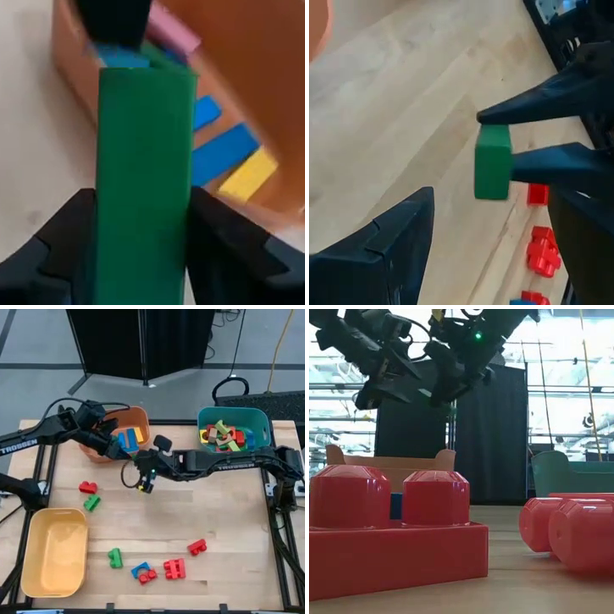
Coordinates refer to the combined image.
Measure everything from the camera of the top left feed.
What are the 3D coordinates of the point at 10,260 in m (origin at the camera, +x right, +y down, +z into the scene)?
(-0.025, 0.019, 0.063)

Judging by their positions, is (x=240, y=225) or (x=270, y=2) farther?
(x=270, y=2)

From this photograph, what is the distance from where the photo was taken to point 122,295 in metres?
0.096

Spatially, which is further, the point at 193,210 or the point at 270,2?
the point at 270,2

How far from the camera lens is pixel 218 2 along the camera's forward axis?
1.236 ft

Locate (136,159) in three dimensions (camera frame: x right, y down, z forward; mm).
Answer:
(-4, 2, 94)

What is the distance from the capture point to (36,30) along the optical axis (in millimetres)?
349

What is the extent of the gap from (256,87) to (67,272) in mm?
351

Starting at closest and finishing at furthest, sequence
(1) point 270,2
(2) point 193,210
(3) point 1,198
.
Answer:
(2) point 193,210
(3) point 1,198
(1) point 270,2

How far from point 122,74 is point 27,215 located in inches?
8.29

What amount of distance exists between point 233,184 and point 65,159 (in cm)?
14.9

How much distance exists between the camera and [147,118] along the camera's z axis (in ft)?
0.308

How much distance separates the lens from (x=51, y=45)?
348 millimetres

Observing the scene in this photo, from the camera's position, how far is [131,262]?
96mm

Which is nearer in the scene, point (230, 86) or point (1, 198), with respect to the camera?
point (1, 198)

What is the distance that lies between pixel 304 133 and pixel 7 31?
0.290m

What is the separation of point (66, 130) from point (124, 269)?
0.236 metres

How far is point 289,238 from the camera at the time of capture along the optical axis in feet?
1.189

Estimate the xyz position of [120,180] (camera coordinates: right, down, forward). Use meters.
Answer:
(-0.008, 0.007, 0.094)

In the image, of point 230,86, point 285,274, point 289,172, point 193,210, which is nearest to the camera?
point 285,274

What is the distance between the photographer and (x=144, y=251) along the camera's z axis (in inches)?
3.77

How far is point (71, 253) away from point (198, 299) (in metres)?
0.034

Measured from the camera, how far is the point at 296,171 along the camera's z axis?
361 mm
